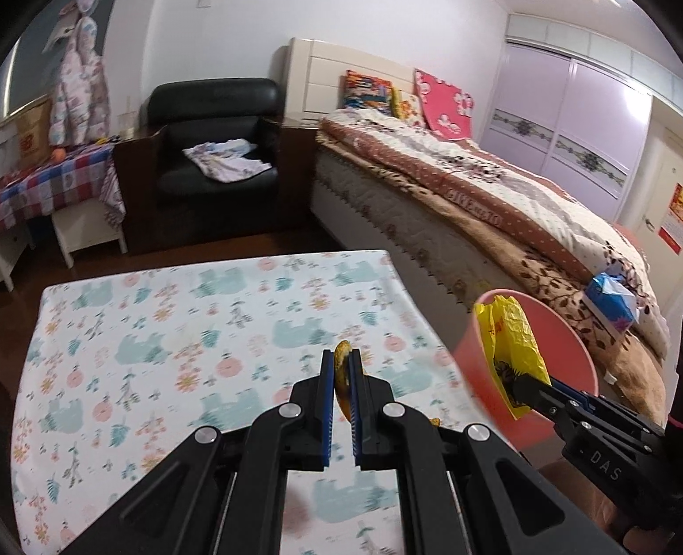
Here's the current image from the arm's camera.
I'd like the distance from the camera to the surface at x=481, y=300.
Its depth is about 31.8 centimeters.
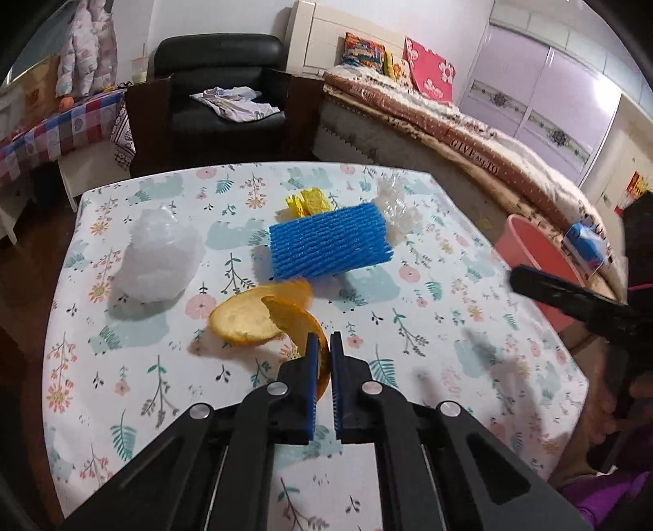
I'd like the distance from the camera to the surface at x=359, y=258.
Its depth is about 18.3 centimeters.
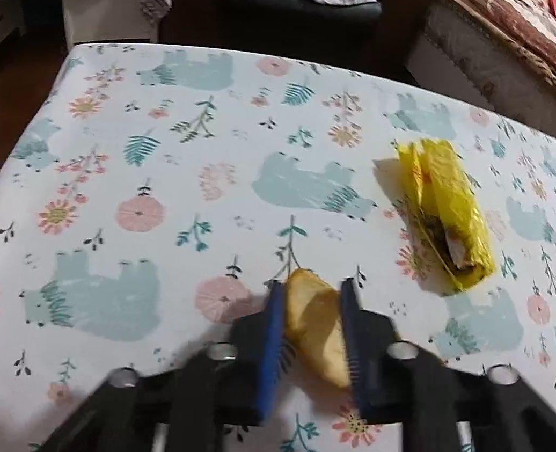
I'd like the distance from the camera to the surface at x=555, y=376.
Its depth is about 12.6 centimeters.
